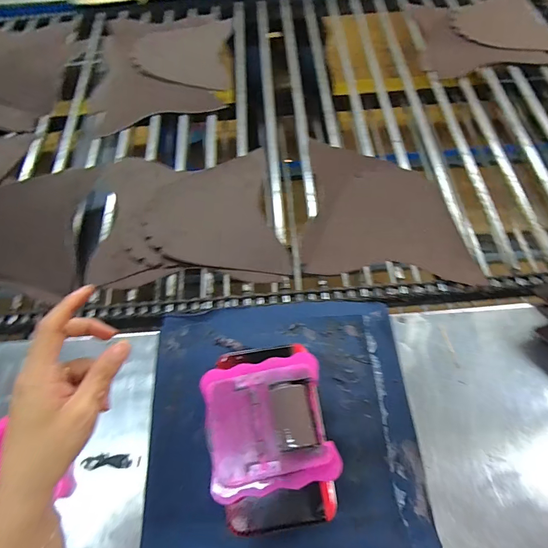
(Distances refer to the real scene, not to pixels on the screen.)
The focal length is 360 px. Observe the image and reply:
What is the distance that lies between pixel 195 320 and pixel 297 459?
252 mm

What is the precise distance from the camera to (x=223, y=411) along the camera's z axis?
318 millimetres

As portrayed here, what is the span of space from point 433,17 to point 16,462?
106.5 centimetres

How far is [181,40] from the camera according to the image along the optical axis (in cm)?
80.1

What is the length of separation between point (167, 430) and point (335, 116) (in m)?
0.61

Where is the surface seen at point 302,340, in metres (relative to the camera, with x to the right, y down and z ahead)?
(0.037, 0.087, 0.471)

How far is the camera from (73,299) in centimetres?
27.9

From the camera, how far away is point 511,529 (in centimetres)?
37.9

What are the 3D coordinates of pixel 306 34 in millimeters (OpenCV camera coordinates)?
(75, -553, 836)

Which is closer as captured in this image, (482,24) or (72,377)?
(72,377)

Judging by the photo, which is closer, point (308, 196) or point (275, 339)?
point (275, 339)

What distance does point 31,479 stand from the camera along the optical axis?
242mm

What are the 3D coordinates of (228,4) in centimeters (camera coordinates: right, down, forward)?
(-11.0, -65.9, 88.4)

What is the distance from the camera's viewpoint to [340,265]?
54.3cm

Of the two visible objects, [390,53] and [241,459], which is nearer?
[241,459]

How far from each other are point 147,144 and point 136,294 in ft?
1.02

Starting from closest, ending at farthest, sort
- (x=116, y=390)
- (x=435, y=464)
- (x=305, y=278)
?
1. (x=435, y=464)
2. (x=116, y=390)
3. (x=305, y=278)

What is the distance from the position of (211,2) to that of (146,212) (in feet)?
2.12

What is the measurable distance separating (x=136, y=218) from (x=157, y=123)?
235 millimetres

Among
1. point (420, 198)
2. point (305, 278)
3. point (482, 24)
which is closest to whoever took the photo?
point (305, 278)

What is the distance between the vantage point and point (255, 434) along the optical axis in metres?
0.31

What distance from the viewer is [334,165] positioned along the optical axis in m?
0.64

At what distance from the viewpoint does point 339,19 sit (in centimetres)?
85.8
